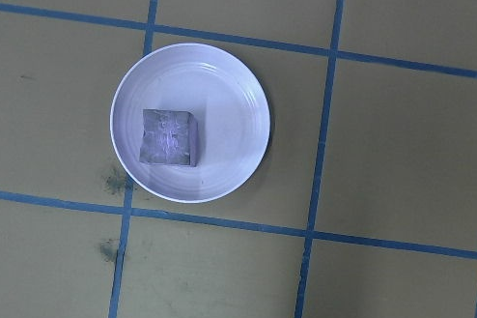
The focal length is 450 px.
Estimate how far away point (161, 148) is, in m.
0.520
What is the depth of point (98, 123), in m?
0.579
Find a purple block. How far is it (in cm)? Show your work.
Location: (170, 138)
Edge pixels: (143, 136), (197, 139)
Apparent size = sqrt((197 - 143)^2 + (139 - 136)^2) = 54 px
True size: about 6.5 cm
Distance from the camera = focal length * true size / apparent size = 450 * 6.5 / 54 = 54.2 cm
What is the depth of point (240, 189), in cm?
58.5
